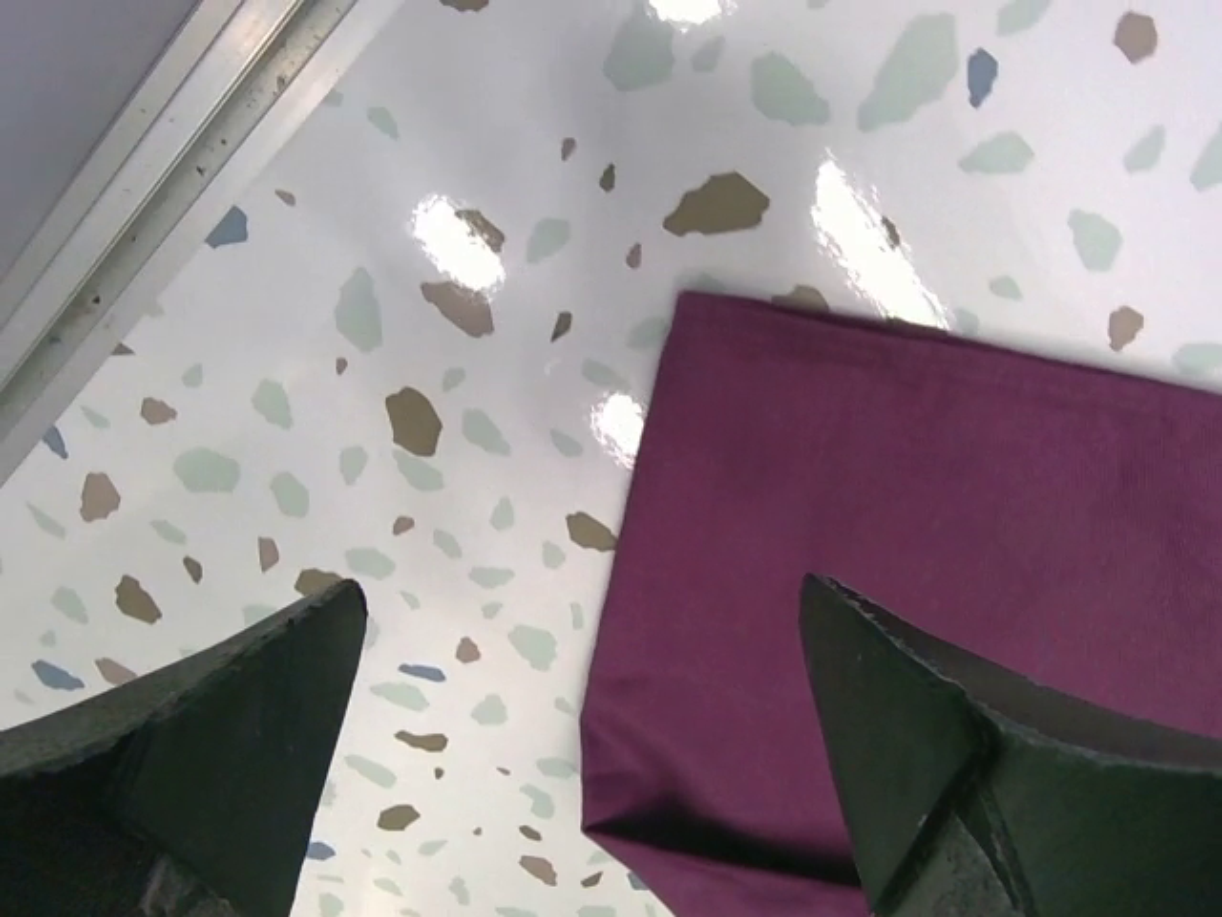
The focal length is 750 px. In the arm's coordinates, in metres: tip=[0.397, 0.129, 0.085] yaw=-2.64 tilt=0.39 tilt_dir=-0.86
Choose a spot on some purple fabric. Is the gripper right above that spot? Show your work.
Purple fabric: pixel (1024, 505)
Spot straight below the gripper: (612, 441)
Gap right in the image: about 0.117 m
Gap up in the image: about -0.014 m
Image right, in the arm's axes = (cos(yaw), sin(yaw)) = (cos(-2.64), sin(-2.64)) = (-0.877, -0.481)
Image up, in the arm's axes = (-sin(yaw), cos(yaw)) = (0.481, -0.877)
Move = gap right * image right + gap up * image up = 0.117 * (-0.877, -0.481) + (-0.014) * (0.481, -0.877) = (-0.109, -0.044) m
New position = tip + move = (0.397, 0.129) + (-0.109, -0.044) = (0.288, 0.085) m
Distance to move = sqrt((-0.109)^2 + (-0.044)^2) = 0.118 m
Lined up (within 0.02 m)? 0.118 >= 0.02, so no
